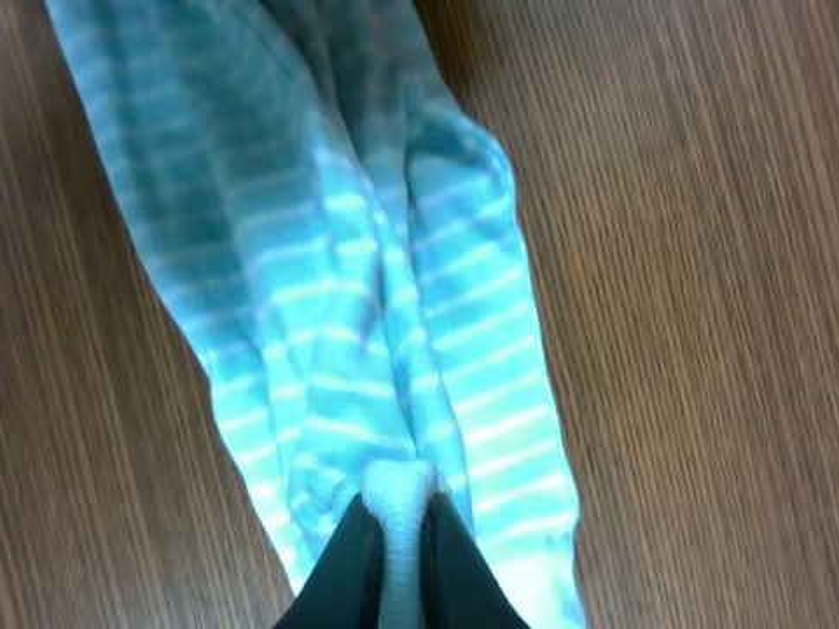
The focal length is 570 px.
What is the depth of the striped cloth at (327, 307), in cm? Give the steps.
Actual size ≈ 9.6 cm
Opposite edges: (198, 356), (520, 235)
Size in the image = √((520 - 198)² + (356 - 235)²) = 344 px
Distance from the camera = focal length · actual size / size in the image = 570 · 9.6 / 344 = 15.9 cm
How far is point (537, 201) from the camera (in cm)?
16.6
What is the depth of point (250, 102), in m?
0.16
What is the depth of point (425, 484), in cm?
8.3
